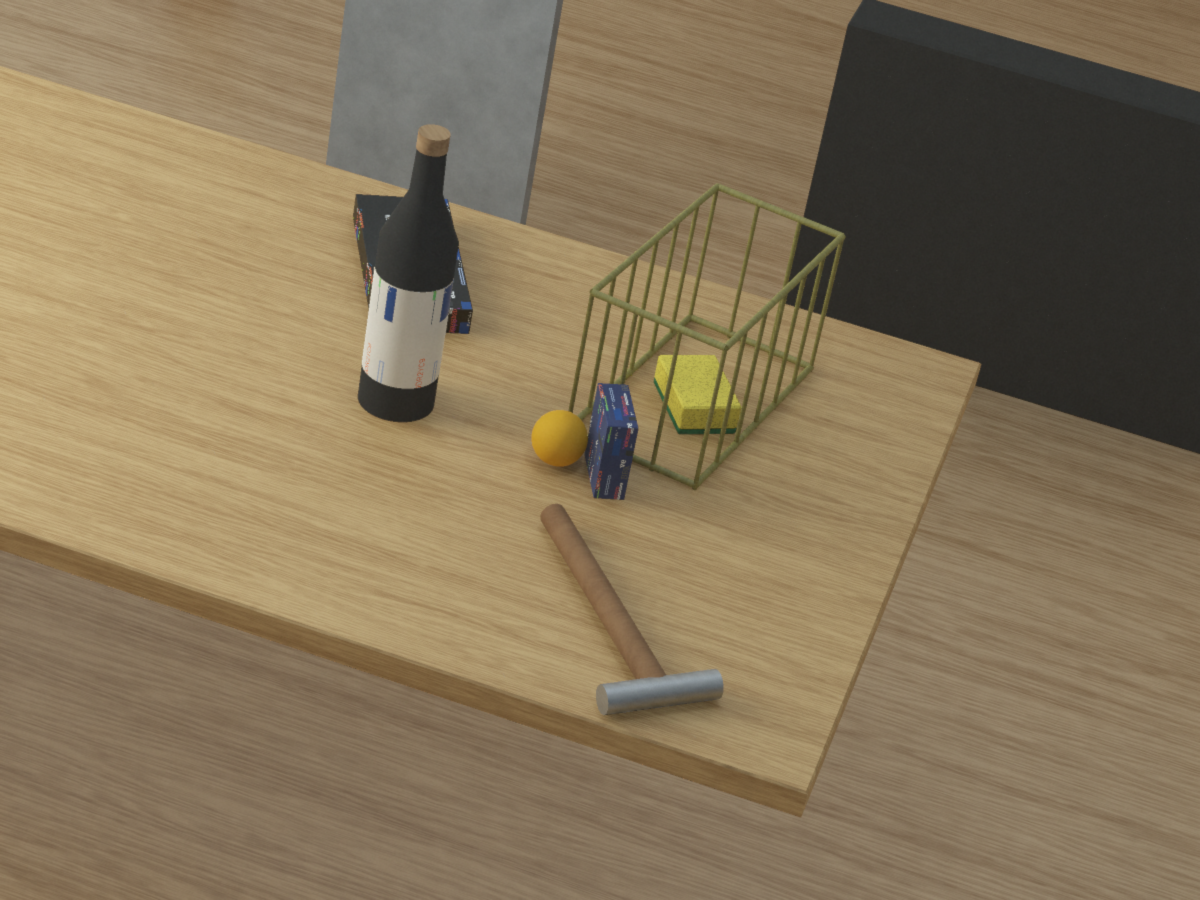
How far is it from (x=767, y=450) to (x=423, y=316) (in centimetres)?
38.1

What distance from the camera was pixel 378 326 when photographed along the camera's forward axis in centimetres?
272.0

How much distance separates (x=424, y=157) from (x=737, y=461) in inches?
17.58

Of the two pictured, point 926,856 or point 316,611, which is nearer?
point 316,611

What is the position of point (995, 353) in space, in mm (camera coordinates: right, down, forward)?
(591, -144, 4253)

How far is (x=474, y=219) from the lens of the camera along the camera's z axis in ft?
10.218

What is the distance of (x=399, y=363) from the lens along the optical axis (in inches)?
107.50

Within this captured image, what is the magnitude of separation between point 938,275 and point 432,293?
5.460ft

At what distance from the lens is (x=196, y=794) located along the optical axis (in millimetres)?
3283

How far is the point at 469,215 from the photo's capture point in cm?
312.0

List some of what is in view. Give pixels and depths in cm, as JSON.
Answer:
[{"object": "bottle", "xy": [411, 292], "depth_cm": 268.5}, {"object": "ball", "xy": [559, 438], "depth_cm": 271.5}]

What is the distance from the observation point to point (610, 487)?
8.894ft

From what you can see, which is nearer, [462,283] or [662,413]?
[662,413]

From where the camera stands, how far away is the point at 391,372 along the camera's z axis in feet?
8.981

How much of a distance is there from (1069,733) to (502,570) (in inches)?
49.99

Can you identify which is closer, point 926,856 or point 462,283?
point 462,283

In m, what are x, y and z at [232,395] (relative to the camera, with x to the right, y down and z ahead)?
(-0.357, -0.053, 2.762)

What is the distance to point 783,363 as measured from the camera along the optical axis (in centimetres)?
286.4
